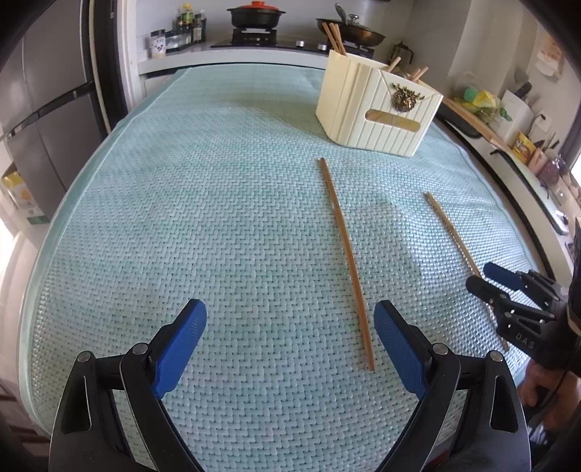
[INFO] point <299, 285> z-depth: 16.4 cm.
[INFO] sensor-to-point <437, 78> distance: 68.0 cm.
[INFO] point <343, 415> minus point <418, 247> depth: -9.0 cm.
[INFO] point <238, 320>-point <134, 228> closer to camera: Point <238, 320>.
